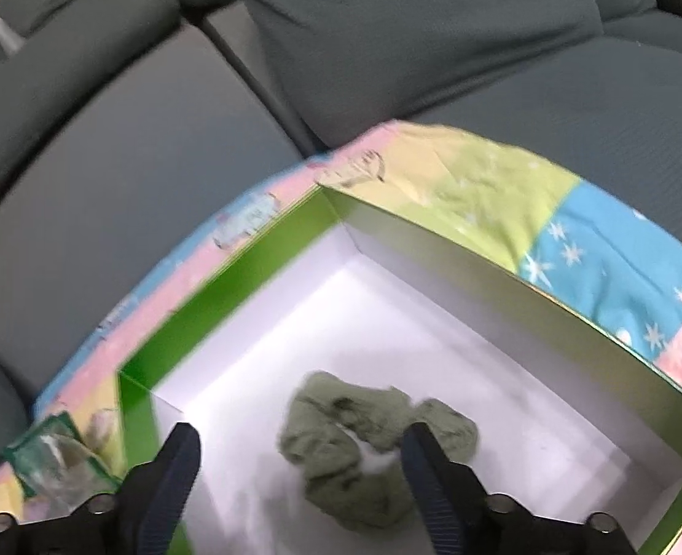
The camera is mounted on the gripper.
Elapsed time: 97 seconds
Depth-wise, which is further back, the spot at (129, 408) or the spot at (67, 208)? The spot at (67, 208).
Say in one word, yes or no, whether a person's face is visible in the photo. No
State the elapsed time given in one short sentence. The elapsed time is 97 seconds.
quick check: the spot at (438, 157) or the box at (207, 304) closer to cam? The box at (207, 304).
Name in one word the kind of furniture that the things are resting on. Sofa
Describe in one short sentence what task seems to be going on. A gripper seems to be picking up or placing a soft fabric item in an open container.
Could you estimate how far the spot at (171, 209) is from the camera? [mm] Approx. 570 millimeters.
